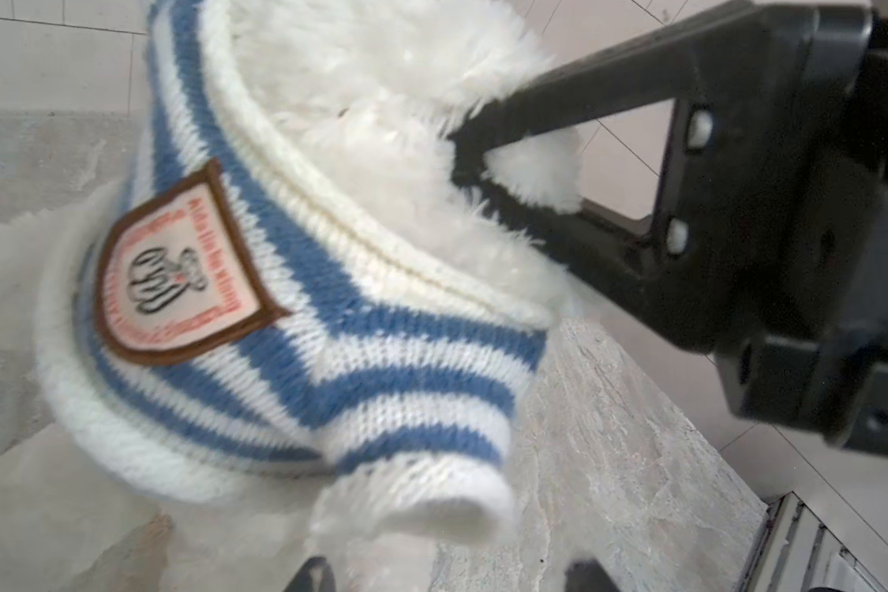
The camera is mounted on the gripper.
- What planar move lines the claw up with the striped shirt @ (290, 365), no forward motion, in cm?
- left: 3.1 centimetres and up: 2.4 centimetres
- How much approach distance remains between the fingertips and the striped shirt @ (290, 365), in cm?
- approx. 2.9 centimetres
